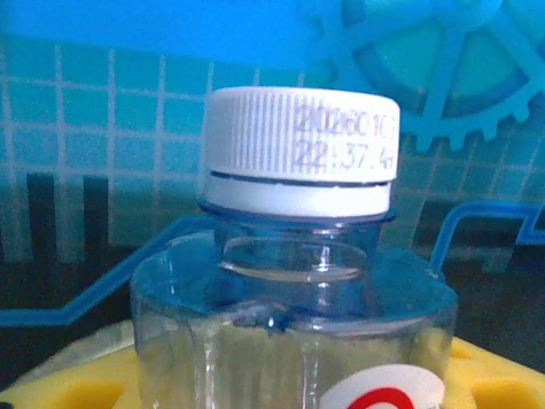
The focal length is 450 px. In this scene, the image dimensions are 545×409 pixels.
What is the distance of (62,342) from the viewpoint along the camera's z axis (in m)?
0.444

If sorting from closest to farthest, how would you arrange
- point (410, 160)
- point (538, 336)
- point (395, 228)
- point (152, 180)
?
point (152, 180) → point (410, 160) → point (395, 228) → point (538, 336)

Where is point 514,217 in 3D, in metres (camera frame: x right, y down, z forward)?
(0.268, 0.015, 0.484)

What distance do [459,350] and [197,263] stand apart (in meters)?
0.049

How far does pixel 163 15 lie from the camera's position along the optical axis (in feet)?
1.093

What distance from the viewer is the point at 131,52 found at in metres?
0.340

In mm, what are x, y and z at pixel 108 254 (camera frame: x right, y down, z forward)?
(-149, 45, 412)

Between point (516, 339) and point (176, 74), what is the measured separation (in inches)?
21.00

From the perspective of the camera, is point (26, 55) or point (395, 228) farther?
point (395, 228)

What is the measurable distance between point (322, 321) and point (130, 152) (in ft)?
1.136

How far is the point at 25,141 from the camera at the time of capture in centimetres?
35.5

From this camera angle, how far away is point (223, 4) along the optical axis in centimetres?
33.7

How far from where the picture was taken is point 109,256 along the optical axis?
0.412 metres

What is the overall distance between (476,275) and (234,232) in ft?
1.666

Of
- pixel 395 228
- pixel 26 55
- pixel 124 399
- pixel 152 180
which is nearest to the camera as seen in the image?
pixel 124 399

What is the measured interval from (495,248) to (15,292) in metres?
0.494

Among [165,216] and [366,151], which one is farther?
[165,216]

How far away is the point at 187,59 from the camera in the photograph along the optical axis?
35.0 centimetres

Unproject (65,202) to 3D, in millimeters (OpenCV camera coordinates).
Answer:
(-175, -2, 383)

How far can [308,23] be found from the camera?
355mm

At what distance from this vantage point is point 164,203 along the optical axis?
400 mm

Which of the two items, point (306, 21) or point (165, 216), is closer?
point (306, 21)

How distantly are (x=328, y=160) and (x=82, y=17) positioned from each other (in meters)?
0.323
